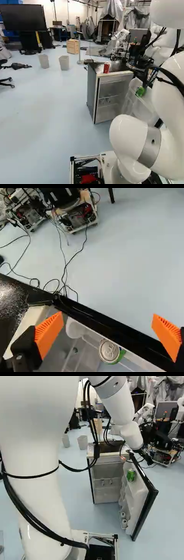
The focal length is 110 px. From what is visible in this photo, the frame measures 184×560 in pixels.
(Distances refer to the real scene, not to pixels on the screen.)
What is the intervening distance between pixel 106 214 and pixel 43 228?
113.1cm

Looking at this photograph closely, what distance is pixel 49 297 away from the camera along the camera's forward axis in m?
0.306

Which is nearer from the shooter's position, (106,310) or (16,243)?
(106,310)

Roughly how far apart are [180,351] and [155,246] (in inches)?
50.13

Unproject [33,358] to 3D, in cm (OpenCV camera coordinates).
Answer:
(-5.8, 7.9, 11.3)

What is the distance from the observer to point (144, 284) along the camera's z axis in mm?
1017

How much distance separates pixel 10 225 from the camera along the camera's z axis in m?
2.690

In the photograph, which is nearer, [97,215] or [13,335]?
[13,335]

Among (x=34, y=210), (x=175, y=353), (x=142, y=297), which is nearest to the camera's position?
(x=175, y=353)

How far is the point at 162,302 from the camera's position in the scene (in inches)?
34.69

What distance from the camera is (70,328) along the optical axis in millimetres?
322

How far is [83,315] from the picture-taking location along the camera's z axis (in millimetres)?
263

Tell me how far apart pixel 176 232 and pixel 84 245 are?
3.547 feet

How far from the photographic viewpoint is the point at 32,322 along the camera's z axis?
307 mm

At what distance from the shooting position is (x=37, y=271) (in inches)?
67.70

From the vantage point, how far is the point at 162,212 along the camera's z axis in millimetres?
1297

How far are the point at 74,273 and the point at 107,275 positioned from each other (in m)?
0.434

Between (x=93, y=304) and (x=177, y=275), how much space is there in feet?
2.784

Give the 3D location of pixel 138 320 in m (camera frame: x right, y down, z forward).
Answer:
(0.404, 0.353, 0.901)

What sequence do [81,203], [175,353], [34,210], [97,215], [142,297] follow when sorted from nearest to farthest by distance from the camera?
[175,353] → [142,297] → [81,203] → [97,215] → [34,210]

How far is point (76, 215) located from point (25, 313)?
1.475 meters

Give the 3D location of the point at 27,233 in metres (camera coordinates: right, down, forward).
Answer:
(-1.133, -0.821, 2.274)

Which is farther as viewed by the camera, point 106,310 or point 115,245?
point 115,245
